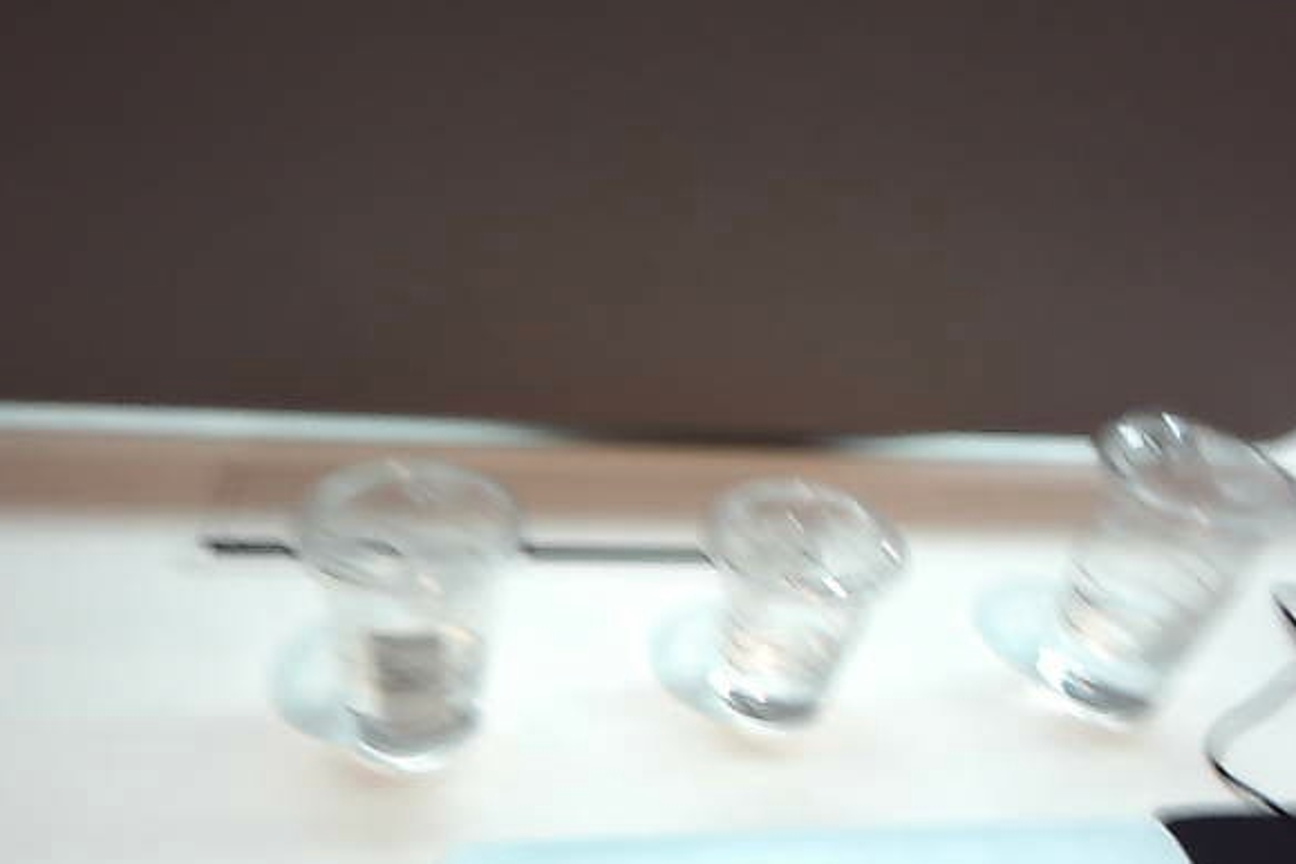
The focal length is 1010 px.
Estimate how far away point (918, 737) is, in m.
0.53
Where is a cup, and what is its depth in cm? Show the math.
Pixel: (408, 540)
Endpoints: (409, 462), (409, 768)
Size in the image = 768 - 462 = 306 px
Physical size ≈ 14.4 cm
Distance = focal length · physical size / size in the image = 1010 · 14.4 / 306 = 47.5 cm
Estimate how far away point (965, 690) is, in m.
0.56
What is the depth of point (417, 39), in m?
0.55
